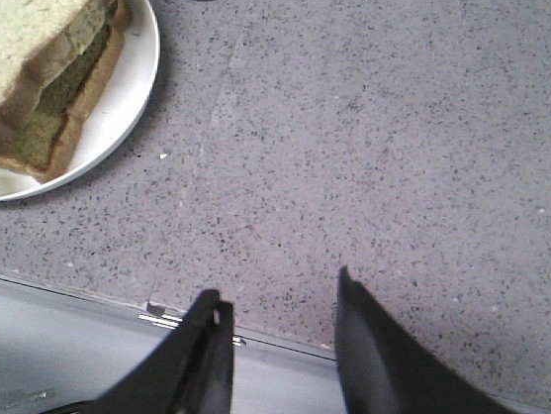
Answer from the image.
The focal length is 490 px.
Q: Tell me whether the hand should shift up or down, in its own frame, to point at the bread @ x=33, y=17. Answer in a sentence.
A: To aim directly at the bread @ x=33, y=17, the end effector must shift, in its own frame, up.
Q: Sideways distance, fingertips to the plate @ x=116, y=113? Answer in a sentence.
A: The lateral shift required before the jaws line up with the plate @ x=116, y=113 is 3.9 inches left.
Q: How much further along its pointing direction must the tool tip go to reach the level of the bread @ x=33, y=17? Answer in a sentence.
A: The approach depth from the fingertips to the bread @ x=33, y=17 is about 6.8 inches.
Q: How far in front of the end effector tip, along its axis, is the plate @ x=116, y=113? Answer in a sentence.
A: The remaining forward travel before the fingers are even with the plate @ x=116, y=113 is 7.5 inches.
